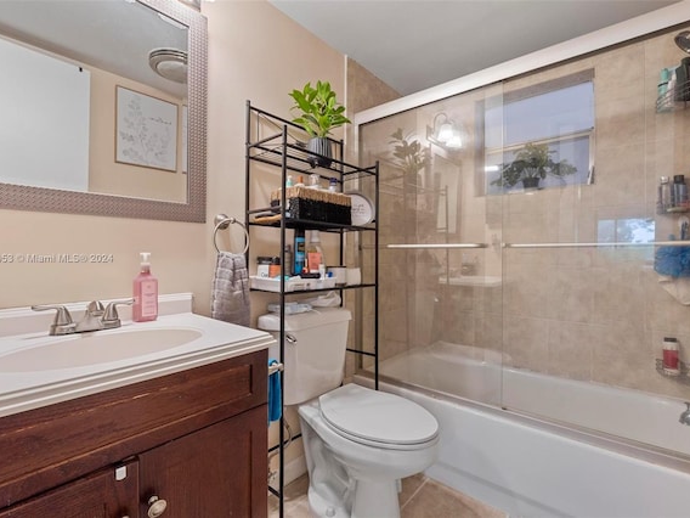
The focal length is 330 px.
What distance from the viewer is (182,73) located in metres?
1.20

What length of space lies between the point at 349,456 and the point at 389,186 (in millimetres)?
1511

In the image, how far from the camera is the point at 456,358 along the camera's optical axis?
2046 mm

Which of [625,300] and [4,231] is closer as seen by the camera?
[4,231]

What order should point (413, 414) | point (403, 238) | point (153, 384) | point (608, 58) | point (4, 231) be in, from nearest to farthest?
point (153, 384), point (4, 231), point (413, 414), point (608, 58), point (403, 238)

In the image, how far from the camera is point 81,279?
0.99m

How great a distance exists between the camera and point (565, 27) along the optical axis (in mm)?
1684

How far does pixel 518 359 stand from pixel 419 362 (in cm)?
59

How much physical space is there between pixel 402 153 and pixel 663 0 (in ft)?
4.36

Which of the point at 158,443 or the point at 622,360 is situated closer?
the point at 158,443

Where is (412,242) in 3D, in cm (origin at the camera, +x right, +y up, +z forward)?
(44, 11, 214)

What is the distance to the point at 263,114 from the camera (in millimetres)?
1479

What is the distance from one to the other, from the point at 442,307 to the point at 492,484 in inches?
38.3

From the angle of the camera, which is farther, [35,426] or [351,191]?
[351,191]

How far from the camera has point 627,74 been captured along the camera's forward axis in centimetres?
159

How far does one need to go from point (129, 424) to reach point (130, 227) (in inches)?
26.4

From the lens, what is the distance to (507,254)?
2.02m

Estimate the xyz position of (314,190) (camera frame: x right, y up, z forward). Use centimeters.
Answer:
(-13, 29, 137)

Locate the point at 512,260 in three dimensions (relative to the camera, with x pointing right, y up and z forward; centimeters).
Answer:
(102, -1, 202)

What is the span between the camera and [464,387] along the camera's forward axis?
73.0 inches

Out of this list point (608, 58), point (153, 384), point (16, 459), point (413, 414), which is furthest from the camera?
point (608, 58)

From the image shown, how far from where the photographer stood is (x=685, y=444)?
1.36 m

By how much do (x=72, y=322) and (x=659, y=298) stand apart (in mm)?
2386
